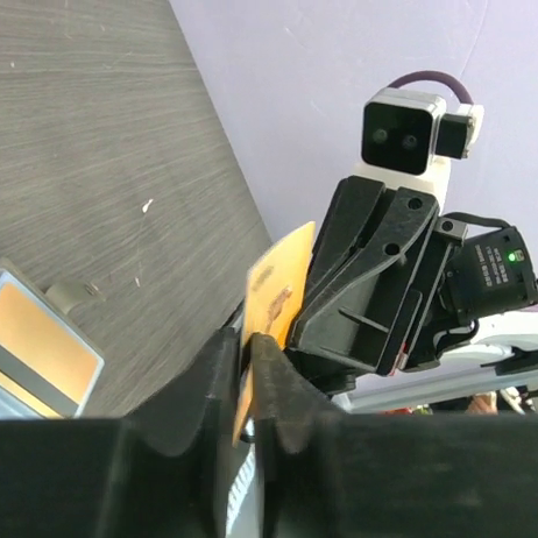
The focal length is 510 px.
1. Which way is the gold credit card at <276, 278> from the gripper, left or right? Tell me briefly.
Right, as far as I can tell.
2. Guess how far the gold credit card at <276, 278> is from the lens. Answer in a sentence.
That's 16.7 centimeters.
